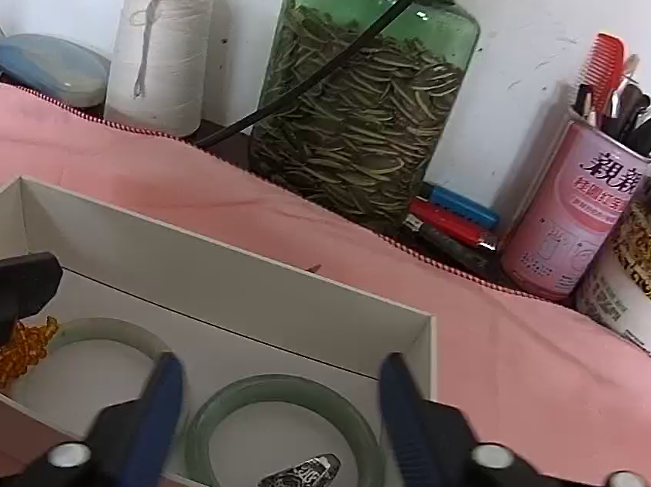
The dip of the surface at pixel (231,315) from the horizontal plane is 86 deg.
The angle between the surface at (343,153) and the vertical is 2 deg.
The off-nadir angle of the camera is 54 deg.
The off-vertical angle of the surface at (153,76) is 8 deg.
